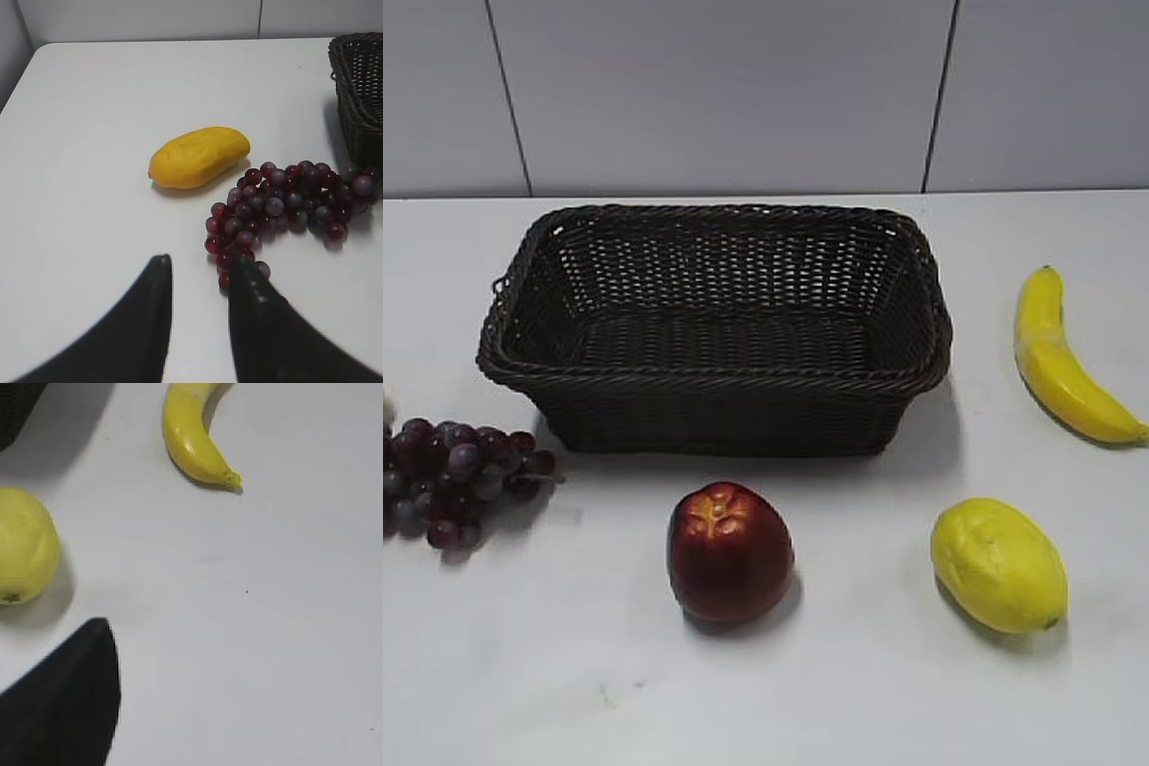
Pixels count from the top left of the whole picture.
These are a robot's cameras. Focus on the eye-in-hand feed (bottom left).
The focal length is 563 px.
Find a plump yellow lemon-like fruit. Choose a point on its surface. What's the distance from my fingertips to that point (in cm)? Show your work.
Where the fingertips would meet: pixel (259, 663), depth ≈ 12.1 cm
Plump yellow lemon-like fruit: pixel (6, 544), depth ≈ 35.2 cm
Forward = object depth − fingertip depth = 35.2 − 12.1 = 23.1 cm
Right of the fingertips ≈ -15.9 cm
Down from the fingertips ≈ -2.6 cm
Distance = √(forward² + right² + down²) = √(23.1² + (-15.9)² + (-2.6)²) = 28.2 cm
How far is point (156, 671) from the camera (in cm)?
36.7
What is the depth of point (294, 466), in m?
0.503
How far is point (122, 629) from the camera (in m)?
0.385
